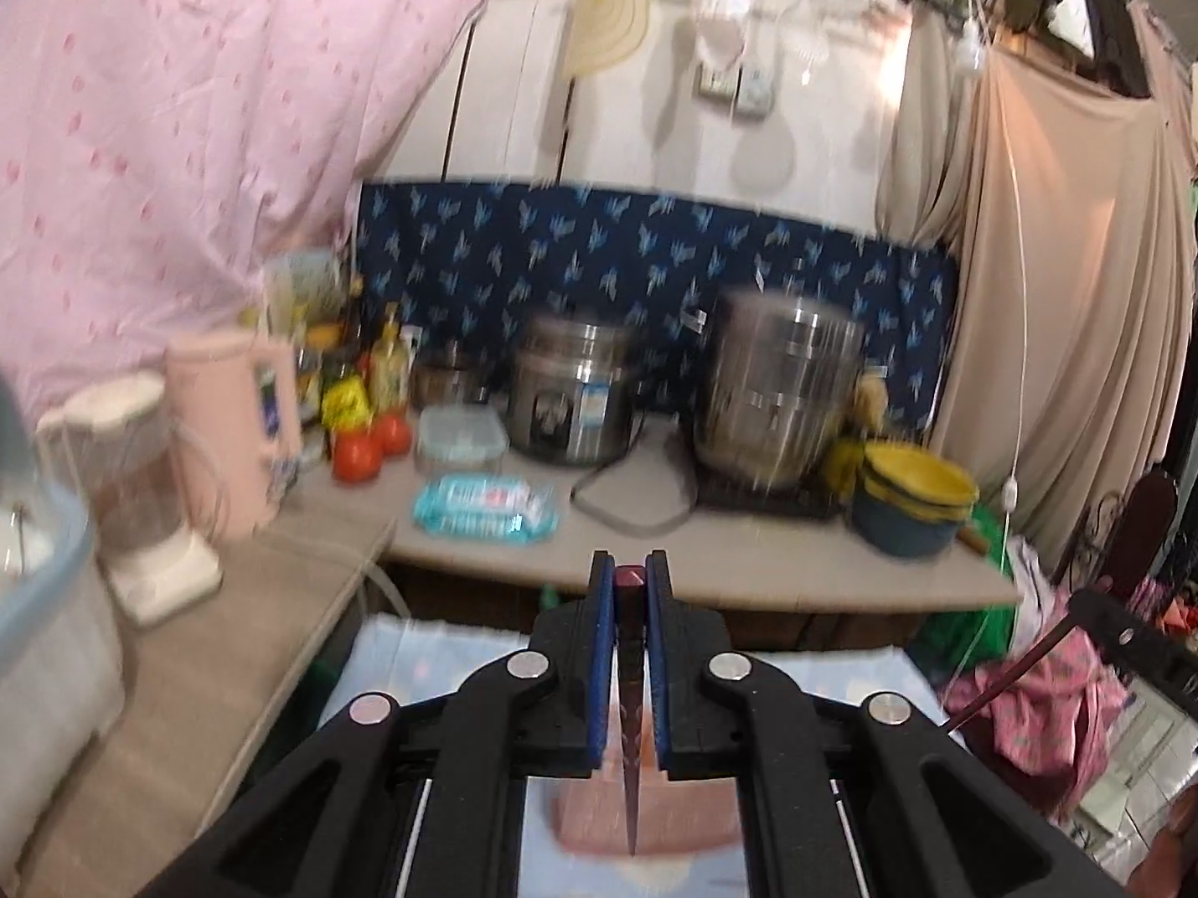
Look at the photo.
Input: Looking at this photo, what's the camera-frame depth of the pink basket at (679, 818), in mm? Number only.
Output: 296
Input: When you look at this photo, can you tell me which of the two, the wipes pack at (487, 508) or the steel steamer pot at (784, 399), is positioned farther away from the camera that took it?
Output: steel steamer pot
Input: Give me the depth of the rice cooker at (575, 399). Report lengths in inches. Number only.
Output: 34.8
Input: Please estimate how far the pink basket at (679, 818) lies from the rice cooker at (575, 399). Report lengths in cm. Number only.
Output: 69.0
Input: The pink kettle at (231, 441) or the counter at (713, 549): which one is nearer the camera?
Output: pink kettle
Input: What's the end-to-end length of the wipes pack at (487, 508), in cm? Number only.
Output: 20.8
